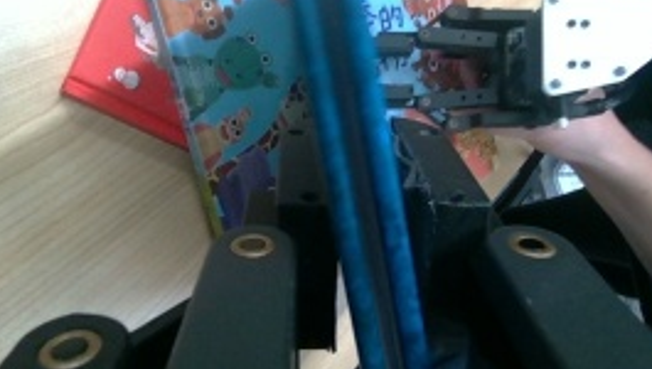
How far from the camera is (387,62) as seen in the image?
0.366 metres

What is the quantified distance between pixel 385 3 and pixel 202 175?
18.4 cm

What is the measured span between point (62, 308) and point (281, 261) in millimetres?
235

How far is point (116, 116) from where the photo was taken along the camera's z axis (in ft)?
0.885

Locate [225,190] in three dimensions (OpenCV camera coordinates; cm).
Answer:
(-5.6, 0.3, 29.6)

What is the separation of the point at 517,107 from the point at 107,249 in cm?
25.2

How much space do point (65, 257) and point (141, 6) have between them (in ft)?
0.443

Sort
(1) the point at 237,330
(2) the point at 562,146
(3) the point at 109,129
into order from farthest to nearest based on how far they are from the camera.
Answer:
(2) the point at 562,146 → (3) the point at 109,129 → (1) the point at 237,330

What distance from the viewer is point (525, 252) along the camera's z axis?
0.246ft

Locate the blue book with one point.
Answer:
[338,43]

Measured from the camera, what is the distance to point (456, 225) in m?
0.080

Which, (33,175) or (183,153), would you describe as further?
(183,153)

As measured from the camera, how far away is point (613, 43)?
0.281m

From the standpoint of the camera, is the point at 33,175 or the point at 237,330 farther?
the point at 33,175

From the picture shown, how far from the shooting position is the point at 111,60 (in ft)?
0.867

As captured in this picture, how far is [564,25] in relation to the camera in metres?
0.283

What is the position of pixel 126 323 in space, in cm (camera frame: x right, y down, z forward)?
(-10.6, 7.4, 28.4)

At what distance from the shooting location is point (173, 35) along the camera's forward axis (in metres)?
0.275
